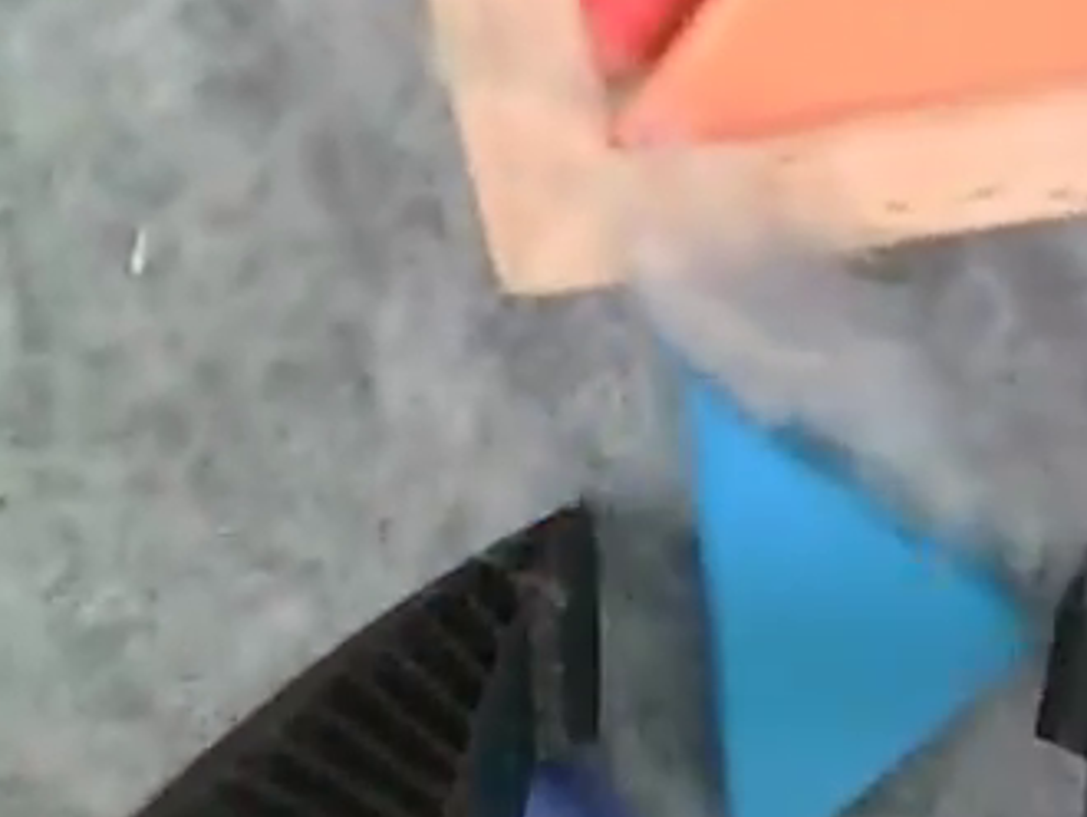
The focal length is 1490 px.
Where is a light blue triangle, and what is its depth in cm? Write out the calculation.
Pixel: (858, 630)
Edge pixels: (711, 628), (1006, 597)
Apparent size = sqrt((1006 - 711)^2 + (628 - 597)^2) = 297 px
True size ≈ 2.4 cm
Distance = focal length * true size / apparent size = 1490 * 2.4 / 297 = 12.0 cm
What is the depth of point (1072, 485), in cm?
12.4
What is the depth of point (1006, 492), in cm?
12.4
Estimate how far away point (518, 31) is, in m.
0.096
